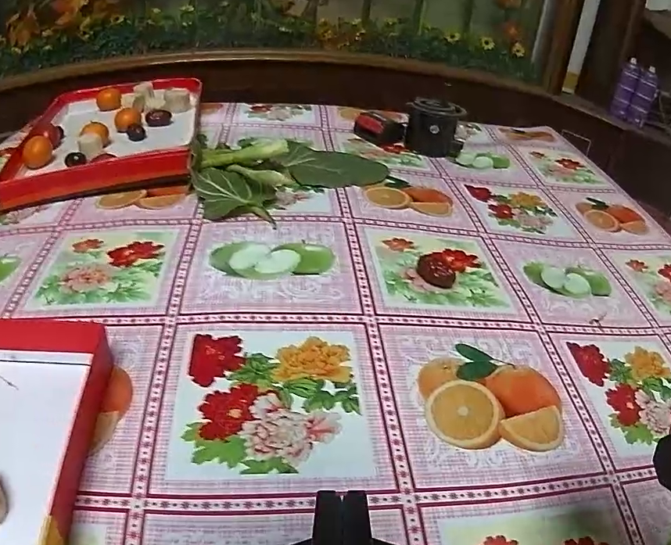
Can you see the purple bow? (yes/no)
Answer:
No.
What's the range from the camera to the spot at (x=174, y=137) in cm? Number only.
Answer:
51.6
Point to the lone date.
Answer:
(x=435, y=270)
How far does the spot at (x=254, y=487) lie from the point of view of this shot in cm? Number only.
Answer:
19.4
